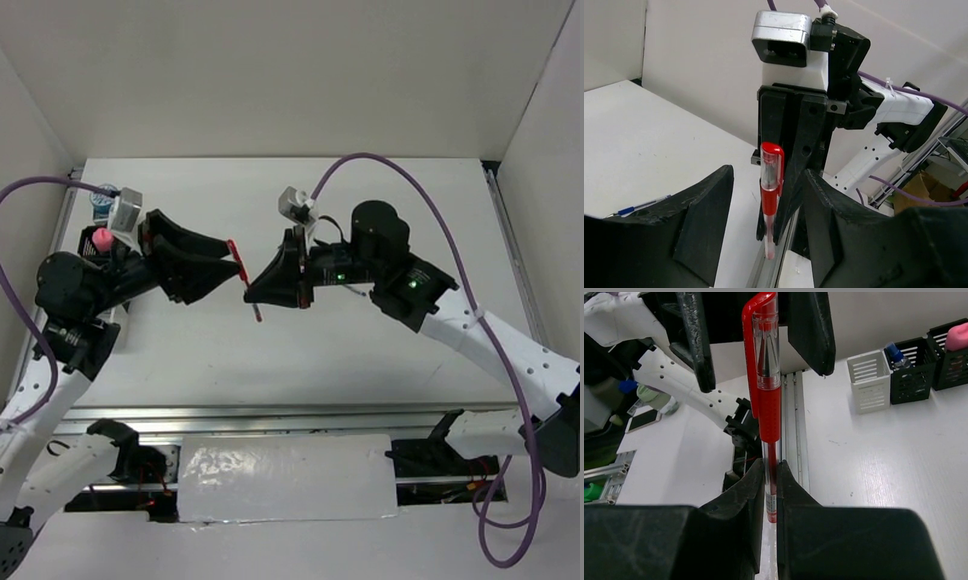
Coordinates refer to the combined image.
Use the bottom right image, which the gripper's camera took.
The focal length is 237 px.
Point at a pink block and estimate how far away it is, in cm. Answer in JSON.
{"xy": [957, 337], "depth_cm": 42.4}
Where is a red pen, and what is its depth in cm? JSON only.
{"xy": [767, 382], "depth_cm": 9.4}
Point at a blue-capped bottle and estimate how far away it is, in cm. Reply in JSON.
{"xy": [896, 354], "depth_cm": 47.9}
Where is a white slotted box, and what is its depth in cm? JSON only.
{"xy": [871, 381], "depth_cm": 46.2}
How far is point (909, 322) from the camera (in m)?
0.623
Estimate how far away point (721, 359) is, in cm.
73.2
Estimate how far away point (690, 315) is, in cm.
9.2
